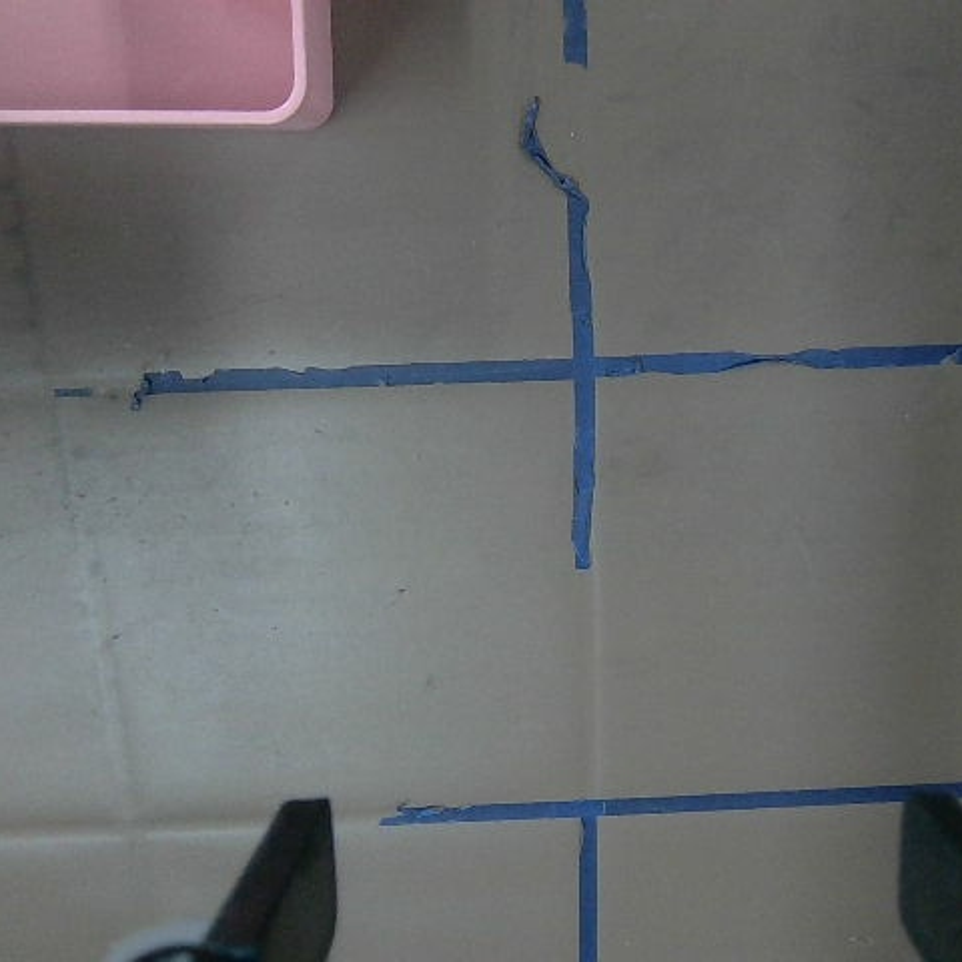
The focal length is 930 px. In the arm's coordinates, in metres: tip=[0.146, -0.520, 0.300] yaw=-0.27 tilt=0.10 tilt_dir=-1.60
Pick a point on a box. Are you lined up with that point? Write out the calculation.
Box: at (97, 81)
Going straight down, the gripper lands at: (554, 481)
Error right in the picture ~ -0.198 m
Error up in the picture ~ 0.186 m
Picture right, in the arm's axes = (cos(yaw), sin(yaw)) = (cos(-0.27), sin(-0.27)) = (0.964, -0.267)
Picture up, in the arm's axes = (-sin(yaw), cos(yaw)) = (0.267, 0.964)
Move = error right * picture right + error up * picture up = -0.198 * (0.964, -0.267) + 0.186 * (0.267, 0.964) = (-0.141, 0.232) m
Target = tip + move = (0.146, -0.520) + (-0.141, 0.232) = (0.005, -0.288) m
Distance to move = sqrt((-0.141)**2 + 0.232**2) = 0.271 m
Lined up (within 0.02 m)? 0.271 >= 0.02, so no
